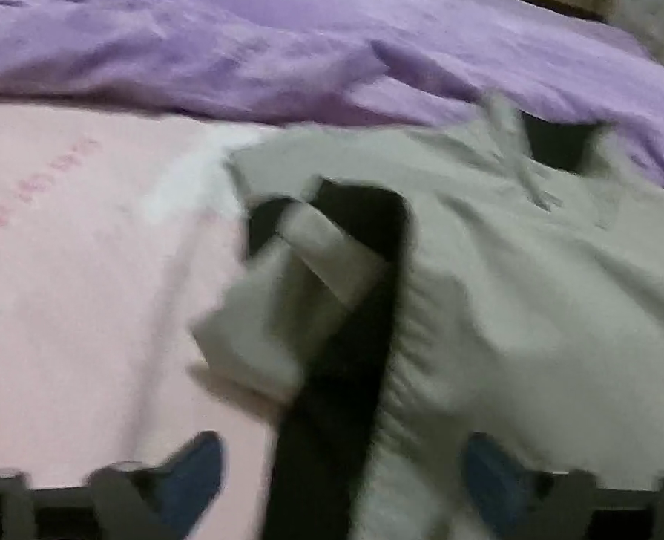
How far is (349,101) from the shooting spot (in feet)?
1.56

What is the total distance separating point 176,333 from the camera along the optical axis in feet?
0.85

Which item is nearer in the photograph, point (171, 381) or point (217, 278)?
point (171, 381)

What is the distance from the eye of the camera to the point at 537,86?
0.55 m

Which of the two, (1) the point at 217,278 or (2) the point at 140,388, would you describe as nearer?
(2) the point at 140,388

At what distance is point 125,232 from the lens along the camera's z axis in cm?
31.4

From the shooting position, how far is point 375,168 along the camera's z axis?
1.229 ft

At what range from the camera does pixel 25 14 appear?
0.43 metres

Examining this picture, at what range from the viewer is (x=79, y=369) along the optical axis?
232 mm

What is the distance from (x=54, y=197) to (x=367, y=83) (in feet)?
0.96

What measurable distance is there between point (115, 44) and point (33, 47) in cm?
8.0

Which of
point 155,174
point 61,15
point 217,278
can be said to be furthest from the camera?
point 61,15

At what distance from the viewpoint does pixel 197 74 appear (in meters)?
0.44

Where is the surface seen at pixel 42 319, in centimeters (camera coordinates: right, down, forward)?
(-14.5, 2.3, 25.0)

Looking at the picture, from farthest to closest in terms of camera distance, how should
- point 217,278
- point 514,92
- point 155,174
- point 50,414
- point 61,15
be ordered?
point 514,92 → point 61,15 → point 155,174 → point 217,278 → point 50,414

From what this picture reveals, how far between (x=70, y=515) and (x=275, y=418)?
6.04 inches

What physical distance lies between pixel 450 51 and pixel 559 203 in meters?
0.27

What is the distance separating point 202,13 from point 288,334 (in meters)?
0.43

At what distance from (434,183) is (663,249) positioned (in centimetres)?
20.6

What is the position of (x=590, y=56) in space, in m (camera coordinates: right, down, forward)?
(0.349, -0.298, 0.661)

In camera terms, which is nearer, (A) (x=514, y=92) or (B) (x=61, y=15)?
(B) (x=61, y=15)

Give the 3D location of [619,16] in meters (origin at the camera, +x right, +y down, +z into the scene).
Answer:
(1.333, -1.218, 2.168)

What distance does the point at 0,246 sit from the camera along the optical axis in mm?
284
